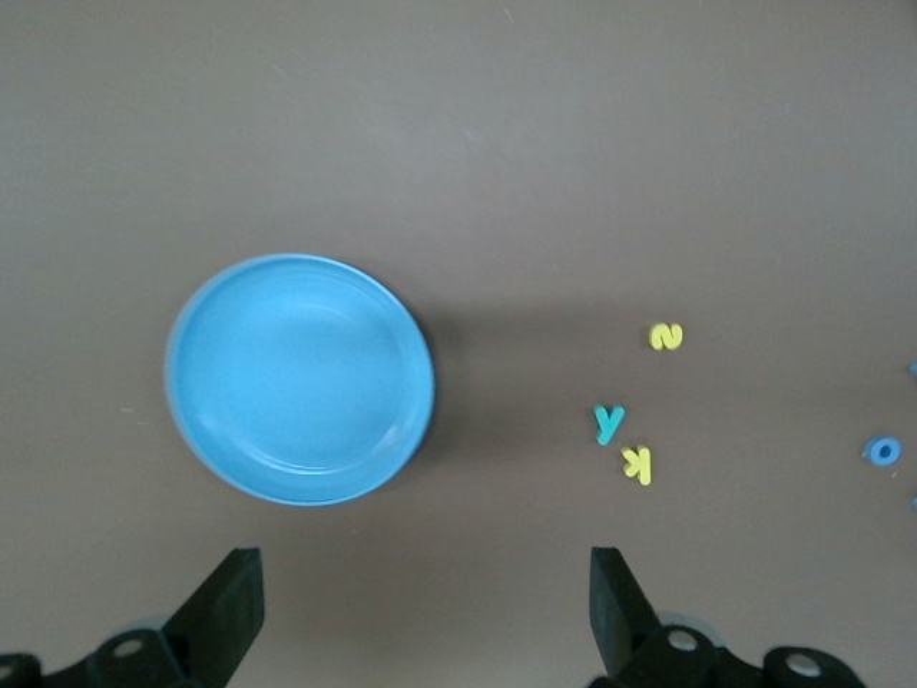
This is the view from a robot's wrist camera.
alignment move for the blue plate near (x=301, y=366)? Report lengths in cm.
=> left by 11.6, up by 2.6
